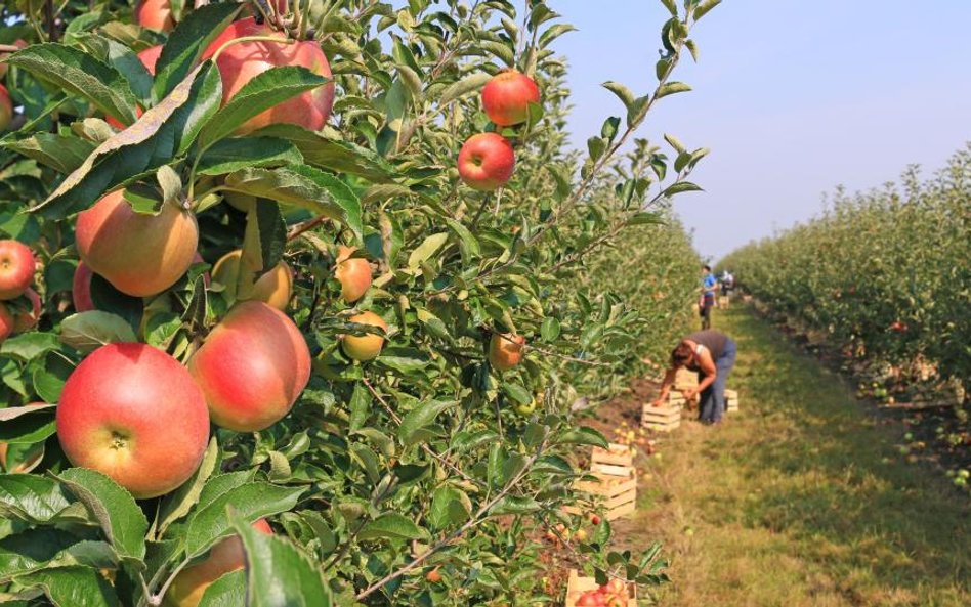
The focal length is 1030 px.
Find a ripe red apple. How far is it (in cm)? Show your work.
Position in the image: (133, 418)
Opposite edges: (76, 369), (195, 471)
Size in pixels = sqrt((195 - 76)^2 + (471 - 369)^2) = 157 px
Physical size: about 8.7 cm
Depth = focal length * physical size / size in pixels = 1030 * 8.7 / 157 = 57.1 cm
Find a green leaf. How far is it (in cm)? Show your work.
Position in the image: (302, 191)
Opposite edges: (230, 173), (360, 208)
Size in pixels = sqrt((360 - 230)^2 + (208 - 173)^2) = 135 px
Physical size: about 7.6 cm
Depth = focal length * physical size / size in pixels = 1030 * 7.6 / 135 = 58.0 cm
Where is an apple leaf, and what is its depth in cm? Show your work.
Position in the image: (259, 99)
Opposite edges: (199, 135), (308, 70)
Size in pixels = sqrt((308 - 199)^2 + (135 - 70)^2) = 127 px
Physical size: about 7.1 cm
Depth = focal length * physical size / size in pixels = 1030 * 7.1 / 127 = 57.6 cm
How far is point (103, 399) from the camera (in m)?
0.56
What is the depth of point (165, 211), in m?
0.57
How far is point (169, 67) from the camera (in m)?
0.60
